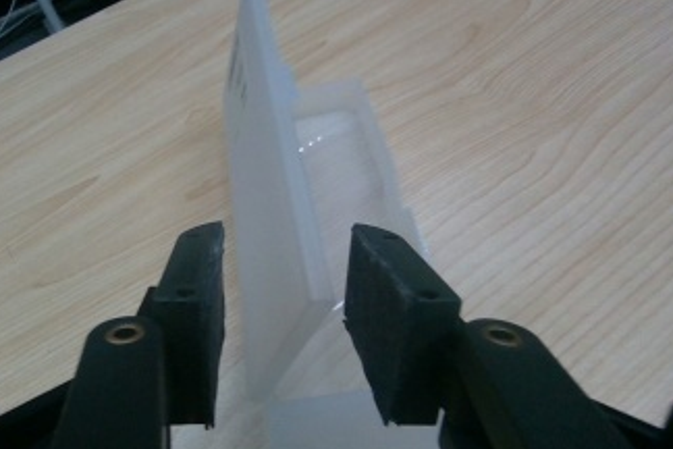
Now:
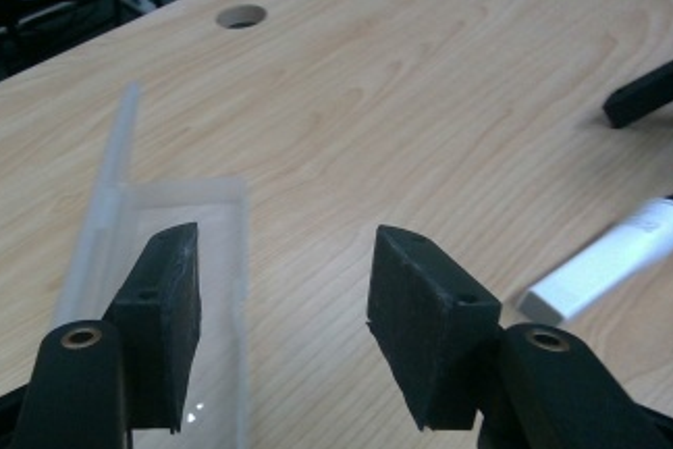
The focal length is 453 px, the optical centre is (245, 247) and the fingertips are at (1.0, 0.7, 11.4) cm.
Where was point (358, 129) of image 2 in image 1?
[528, 40]
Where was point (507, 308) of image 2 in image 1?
out of view
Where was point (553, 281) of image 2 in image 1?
out of view
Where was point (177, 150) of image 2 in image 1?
[314, 64]
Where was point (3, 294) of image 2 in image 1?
[141, 201]
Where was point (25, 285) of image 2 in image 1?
[164, 194]
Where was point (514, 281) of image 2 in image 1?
out of view
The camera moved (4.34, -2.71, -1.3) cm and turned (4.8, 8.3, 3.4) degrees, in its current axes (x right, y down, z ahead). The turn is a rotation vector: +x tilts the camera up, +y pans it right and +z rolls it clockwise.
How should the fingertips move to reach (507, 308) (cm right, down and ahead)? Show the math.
In image 1: out of view, so can't triangulate
Depth by eye ≈ 21.5 cm
Right of the camera ≈ 12.6 cm
Down from the camera ≈ 2.9 cm
From the fingertips = (right, down, depth) − fingertips = (12.6, 2.9, 21.5) − (1.0, 0.7, 11.4) = (11.6, 2.2, 10.1) cm
Between the fingers? no
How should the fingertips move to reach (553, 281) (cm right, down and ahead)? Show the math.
In image 1: out of view, so can't triangulate
Depth by eye ≈ 19.9 cm
Right of the camera ≈ 13.7 cm
Down from the camera ≈ 1.5 cm
From the fingertips = (right, down, depth) − fingertips = (13.7, 1.5, 19.9) − (1.0, 0.7, 11.4) = (12.7, 0.8, 8.5) cm
Between the fingers? no
